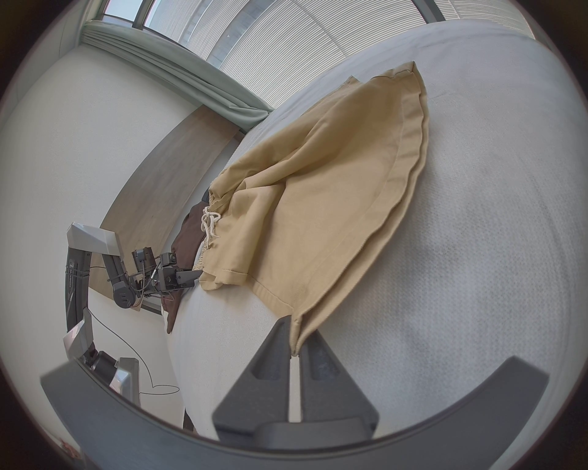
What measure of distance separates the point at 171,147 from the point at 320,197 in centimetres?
119.6

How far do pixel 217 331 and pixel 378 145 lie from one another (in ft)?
0.875

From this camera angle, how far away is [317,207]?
0.138 meters

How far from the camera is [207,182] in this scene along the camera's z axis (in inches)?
38.03

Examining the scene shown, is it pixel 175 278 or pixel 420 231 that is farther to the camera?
pixel 175 278

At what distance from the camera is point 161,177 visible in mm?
758

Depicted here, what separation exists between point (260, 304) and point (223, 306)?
82mm

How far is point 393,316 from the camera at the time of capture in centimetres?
6.6

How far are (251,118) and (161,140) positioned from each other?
65.7cm

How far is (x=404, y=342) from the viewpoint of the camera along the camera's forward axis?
56 mm

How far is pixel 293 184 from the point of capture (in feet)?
0.576

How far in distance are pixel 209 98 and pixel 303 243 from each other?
4.554ft

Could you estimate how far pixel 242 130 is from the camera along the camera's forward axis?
1.157 metres

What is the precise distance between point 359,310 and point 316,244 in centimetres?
5.6

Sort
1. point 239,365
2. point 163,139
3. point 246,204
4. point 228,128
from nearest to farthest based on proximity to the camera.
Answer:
1. point 239,365
2. point 246,204
3. point 163,139
4. point 228,128

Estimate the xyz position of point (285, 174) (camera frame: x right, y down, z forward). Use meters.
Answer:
(-0.009, -0.074, 0.183)

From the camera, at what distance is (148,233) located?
2.246 feet

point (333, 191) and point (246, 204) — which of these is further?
point (246, 204)

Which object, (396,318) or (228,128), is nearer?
(396,318)

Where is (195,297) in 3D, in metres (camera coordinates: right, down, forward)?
(-0.199, 0.128, 0.281)

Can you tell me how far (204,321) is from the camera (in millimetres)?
210

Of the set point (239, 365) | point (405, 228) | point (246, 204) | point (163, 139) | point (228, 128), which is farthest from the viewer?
point (228, 128)

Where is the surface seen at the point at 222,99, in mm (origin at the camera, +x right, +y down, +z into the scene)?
(-512, -984, 870)
